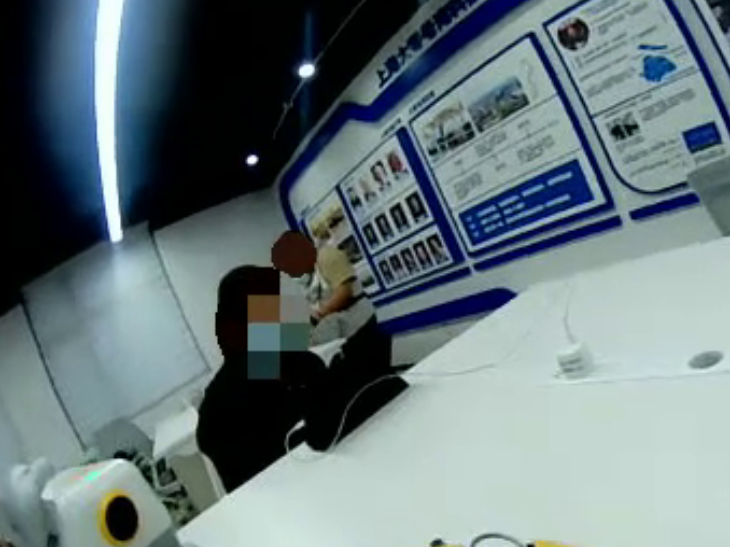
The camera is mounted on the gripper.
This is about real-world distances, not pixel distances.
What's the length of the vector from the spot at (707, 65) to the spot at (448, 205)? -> approximately 1.96 m
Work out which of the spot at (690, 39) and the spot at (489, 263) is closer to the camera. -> the spot at (690, 39)
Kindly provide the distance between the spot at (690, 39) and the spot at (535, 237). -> approximately 1.52 m
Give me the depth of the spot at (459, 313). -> approximately 3.52 m
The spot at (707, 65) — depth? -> approximately 1.43 m
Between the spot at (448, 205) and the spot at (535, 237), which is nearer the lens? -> the spot at (535, 237)
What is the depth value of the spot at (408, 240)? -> approximately 3.63 m
